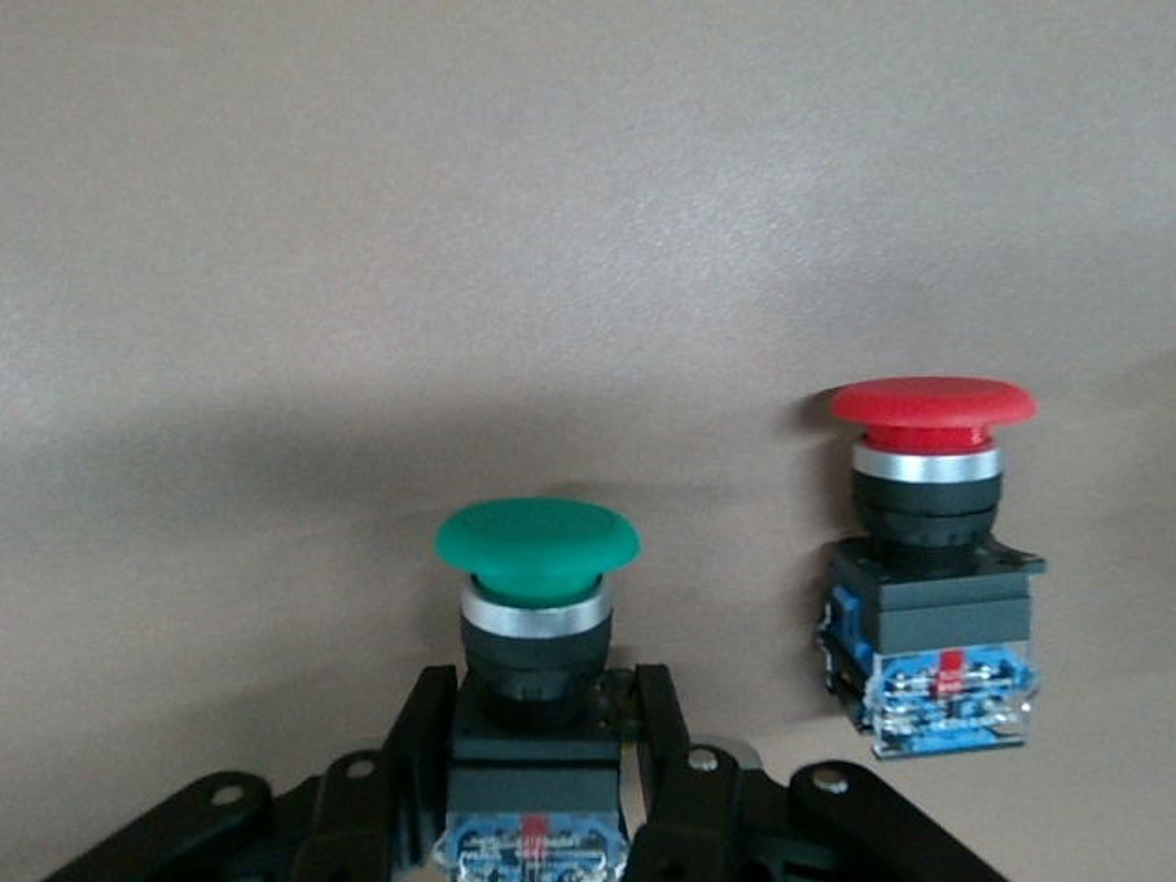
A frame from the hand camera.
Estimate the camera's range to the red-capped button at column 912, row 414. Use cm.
~13.4 centimetres
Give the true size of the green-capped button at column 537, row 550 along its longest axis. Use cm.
~3.7 centimetres
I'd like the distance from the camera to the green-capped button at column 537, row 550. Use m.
~0.125 metres
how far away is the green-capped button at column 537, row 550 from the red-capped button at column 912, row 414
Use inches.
~2.9 inches
